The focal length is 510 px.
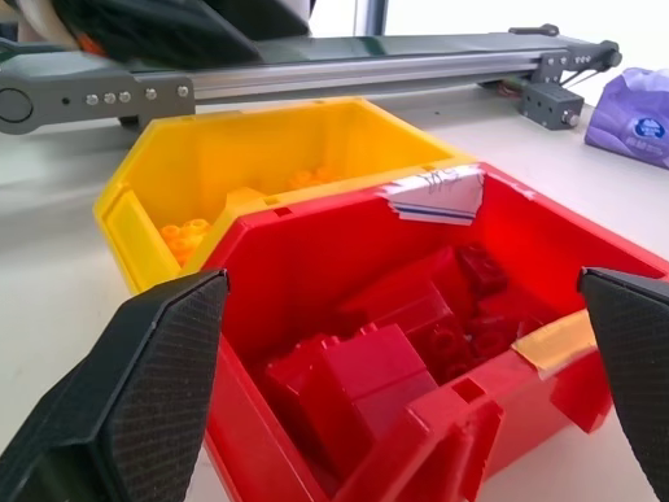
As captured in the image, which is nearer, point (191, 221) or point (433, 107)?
point (191, 221)

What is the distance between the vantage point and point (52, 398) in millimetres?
63

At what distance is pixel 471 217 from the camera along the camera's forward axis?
26.7 centimetres

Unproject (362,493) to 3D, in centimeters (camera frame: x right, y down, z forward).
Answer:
(0.7, 5.9, 12.4)

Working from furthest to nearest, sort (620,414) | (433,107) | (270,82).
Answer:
(433,107) → (270,82) → (620,414)

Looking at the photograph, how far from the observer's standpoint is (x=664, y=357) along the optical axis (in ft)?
0.238

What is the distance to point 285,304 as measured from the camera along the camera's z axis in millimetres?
220

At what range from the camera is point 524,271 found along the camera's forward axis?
0.252 meters

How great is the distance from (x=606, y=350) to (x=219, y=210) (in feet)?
0.859

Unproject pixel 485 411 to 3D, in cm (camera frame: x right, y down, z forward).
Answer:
(3.9, 4.2, 13.0)

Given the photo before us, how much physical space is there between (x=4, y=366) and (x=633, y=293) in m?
0.250

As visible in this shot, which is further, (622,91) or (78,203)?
(622,91)

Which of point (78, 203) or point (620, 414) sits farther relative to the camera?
point (78, 203)

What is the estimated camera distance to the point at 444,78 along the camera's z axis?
580 millimetres

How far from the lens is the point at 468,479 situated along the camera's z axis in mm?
151

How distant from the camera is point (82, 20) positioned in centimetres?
23.8

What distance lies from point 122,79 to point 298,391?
0.312m

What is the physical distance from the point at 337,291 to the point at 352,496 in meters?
0.116

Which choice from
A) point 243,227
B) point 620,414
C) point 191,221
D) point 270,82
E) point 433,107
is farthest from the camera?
point 433,107

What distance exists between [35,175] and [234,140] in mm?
193

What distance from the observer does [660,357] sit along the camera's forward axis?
0.074 m

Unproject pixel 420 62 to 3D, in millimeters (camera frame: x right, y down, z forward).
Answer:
(92, -201, 544)

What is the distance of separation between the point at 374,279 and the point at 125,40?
0.522 feet
